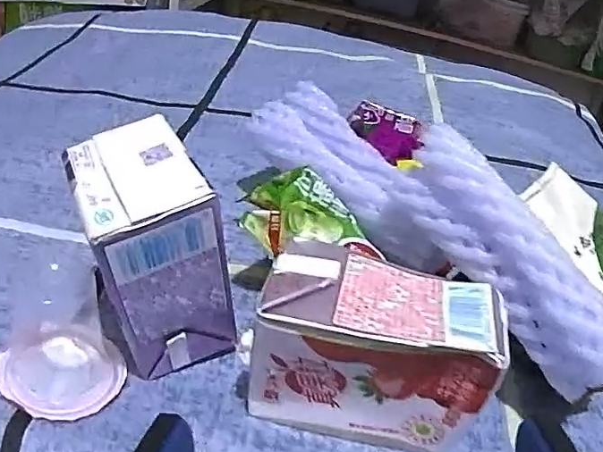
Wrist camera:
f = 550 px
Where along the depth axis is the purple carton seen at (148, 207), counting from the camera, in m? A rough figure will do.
0.14 m.
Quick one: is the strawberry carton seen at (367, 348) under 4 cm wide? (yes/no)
No.
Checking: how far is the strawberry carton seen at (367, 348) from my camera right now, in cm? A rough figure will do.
15 cm.
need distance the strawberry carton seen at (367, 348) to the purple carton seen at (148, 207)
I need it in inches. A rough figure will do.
3 in.
